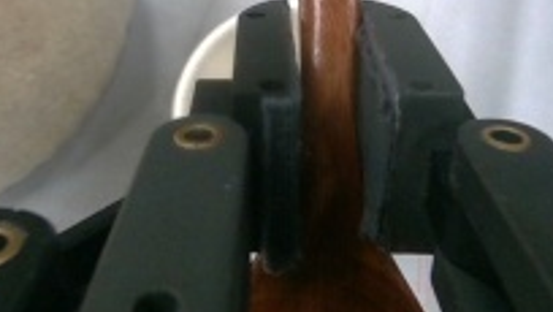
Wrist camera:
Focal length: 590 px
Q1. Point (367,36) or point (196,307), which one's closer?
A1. point (196,307)

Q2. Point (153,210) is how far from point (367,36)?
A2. around 49 millimeters

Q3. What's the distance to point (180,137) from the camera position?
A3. around 82 millimeters

